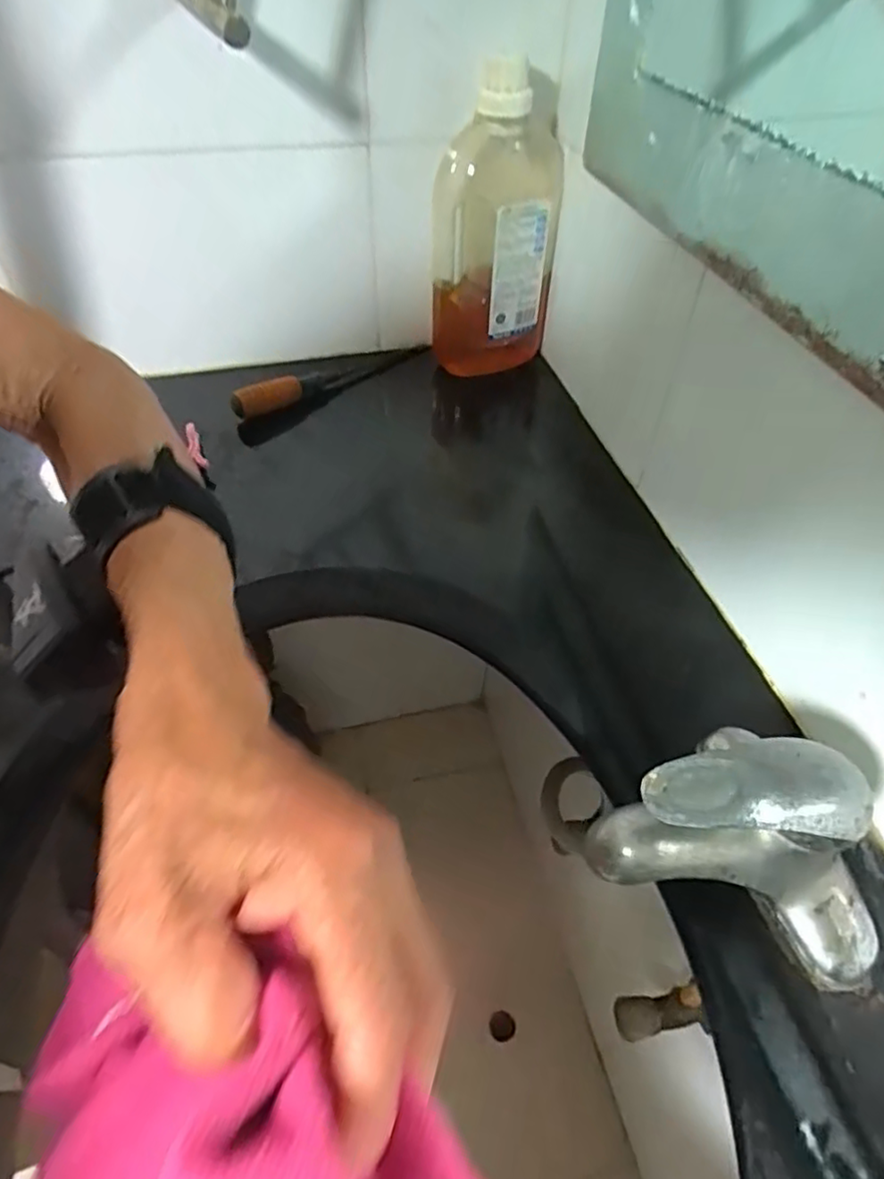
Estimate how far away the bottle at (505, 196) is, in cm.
59.4
